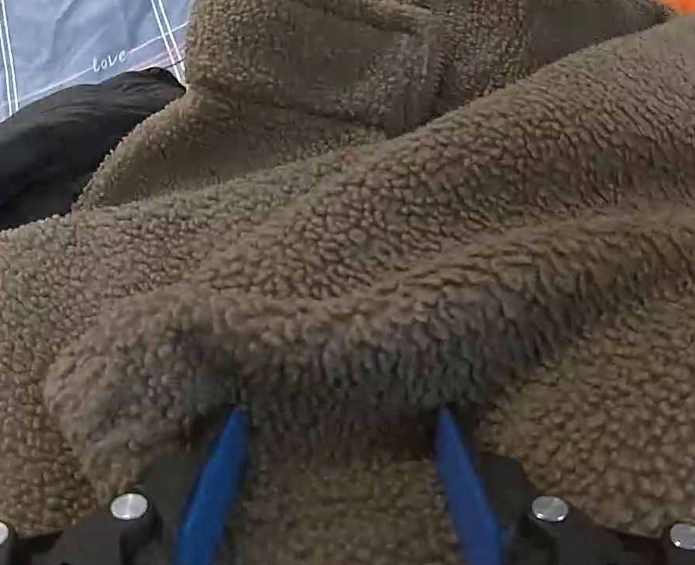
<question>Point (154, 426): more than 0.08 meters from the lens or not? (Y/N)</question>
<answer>Y</answer>
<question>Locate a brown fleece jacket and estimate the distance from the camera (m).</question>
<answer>(415, 205), 0.141 meters</answer>
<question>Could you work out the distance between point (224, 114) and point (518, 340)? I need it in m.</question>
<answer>0.188 meters</answer>
